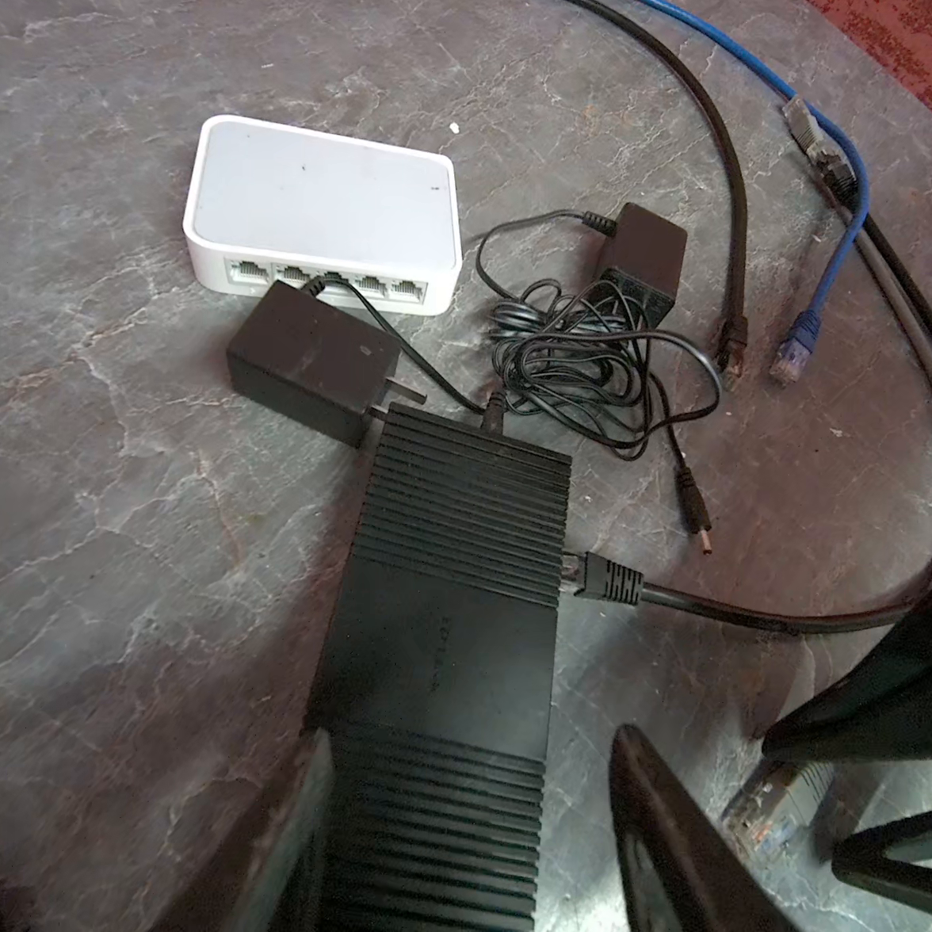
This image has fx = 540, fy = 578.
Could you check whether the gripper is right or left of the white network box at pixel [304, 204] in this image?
right
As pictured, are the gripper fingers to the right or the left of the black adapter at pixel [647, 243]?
left
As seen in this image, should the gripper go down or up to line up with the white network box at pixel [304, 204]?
up
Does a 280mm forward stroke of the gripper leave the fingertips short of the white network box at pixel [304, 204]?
no
